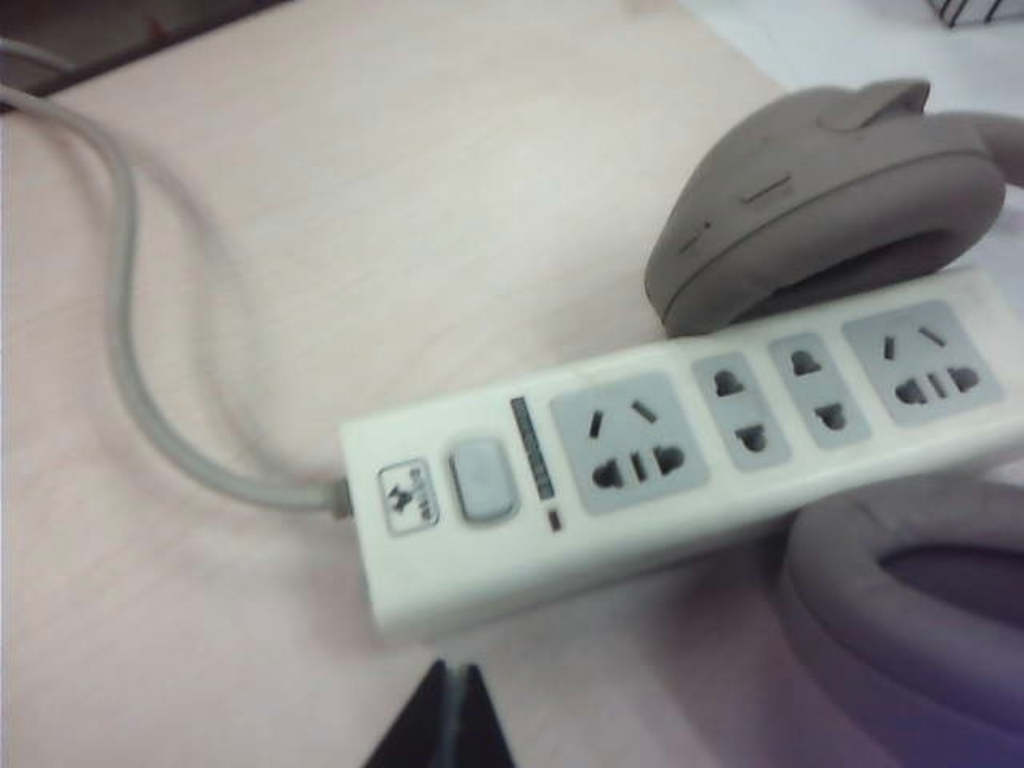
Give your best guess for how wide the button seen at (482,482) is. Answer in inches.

0.6 in

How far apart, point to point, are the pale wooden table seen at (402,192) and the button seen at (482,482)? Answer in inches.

5.3 in

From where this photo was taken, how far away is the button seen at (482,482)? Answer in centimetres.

18.0 cm

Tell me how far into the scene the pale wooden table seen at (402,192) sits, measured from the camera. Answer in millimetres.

268 mm

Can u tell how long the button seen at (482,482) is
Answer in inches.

0.8 in

